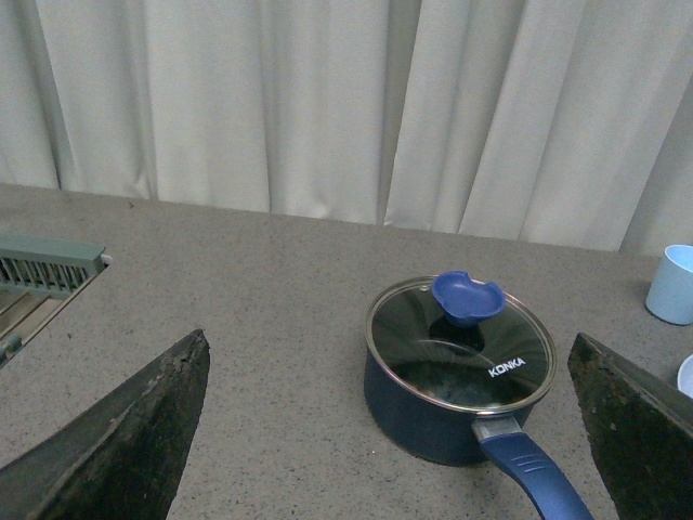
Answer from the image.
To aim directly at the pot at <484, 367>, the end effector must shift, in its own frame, down.
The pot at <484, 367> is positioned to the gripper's right.
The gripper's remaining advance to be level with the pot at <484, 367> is 18.7 centimeters.
